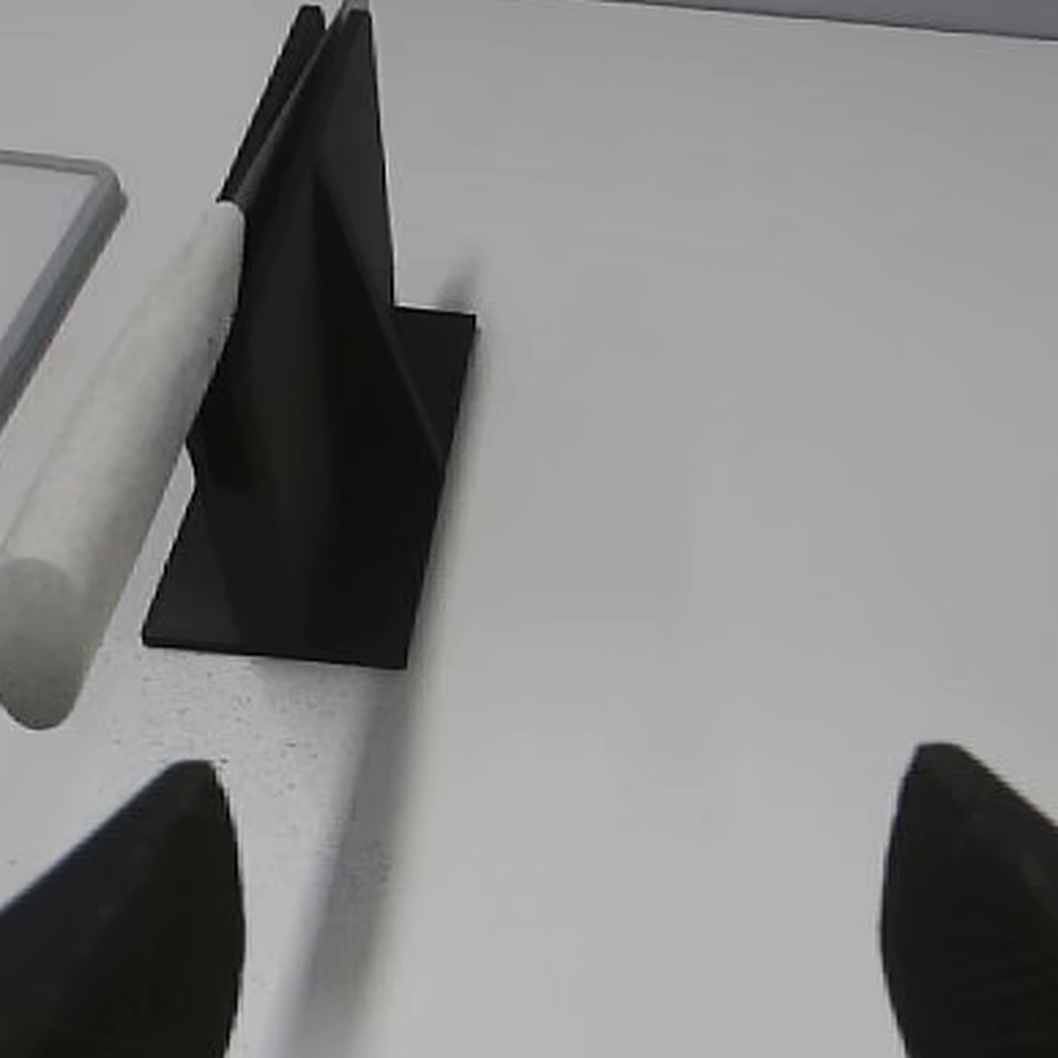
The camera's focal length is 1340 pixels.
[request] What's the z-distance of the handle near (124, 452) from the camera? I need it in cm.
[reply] 25.3
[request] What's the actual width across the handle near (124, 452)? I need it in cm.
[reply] 2.3
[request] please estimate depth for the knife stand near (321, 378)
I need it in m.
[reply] 0.384
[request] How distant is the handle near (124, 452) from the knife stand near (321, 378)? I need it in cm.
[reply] 13.6
